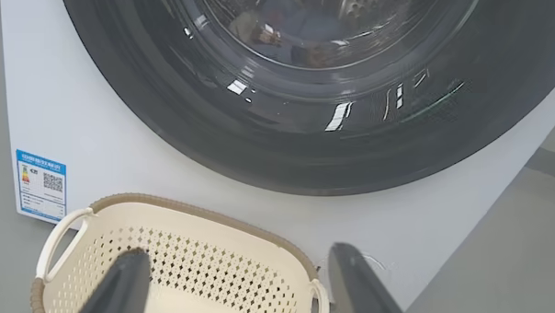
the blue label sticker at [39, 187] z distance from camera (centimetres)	56.6
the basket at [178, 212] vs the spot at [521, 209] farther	spot at [521, 209]
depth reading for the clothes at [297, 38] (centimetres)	48.2
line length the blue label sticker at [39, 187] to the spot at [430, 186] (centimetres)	48.3
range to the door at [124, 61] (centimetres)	43.5
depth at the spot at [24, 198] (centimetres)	58.0
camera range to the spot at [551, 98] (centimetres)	46.1
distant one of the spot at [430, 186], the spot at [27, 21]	spot at [430, 186]
